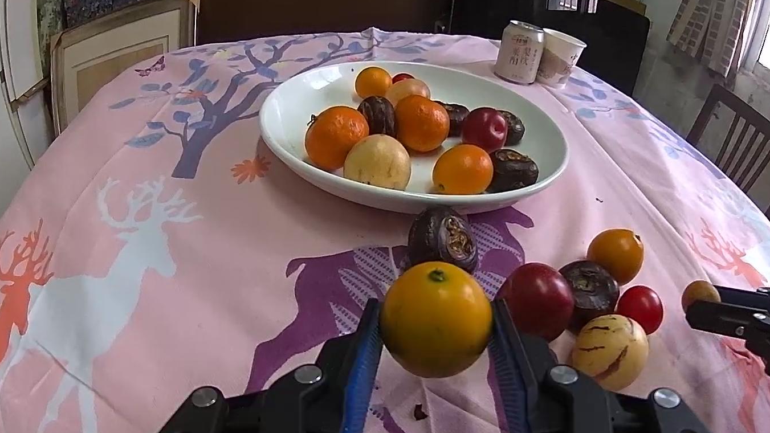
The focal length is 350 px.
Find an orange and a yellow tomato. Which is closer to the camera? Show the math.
Orange: pixel (422, 121), depth ≈ 25.2 cm
Yellow tomato: pixel (438, 314), depth ≈ 10.1 cm
Comparison: 10.1 < 25.2
Closer to the camera: yellow tomato
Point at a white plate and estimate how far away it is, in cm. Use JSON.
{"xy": [304, 95], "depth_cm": 29.9}
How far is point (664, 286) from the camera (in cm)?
21.8
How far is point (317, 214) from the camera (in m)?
0.216
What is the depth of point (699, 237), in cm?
27.1
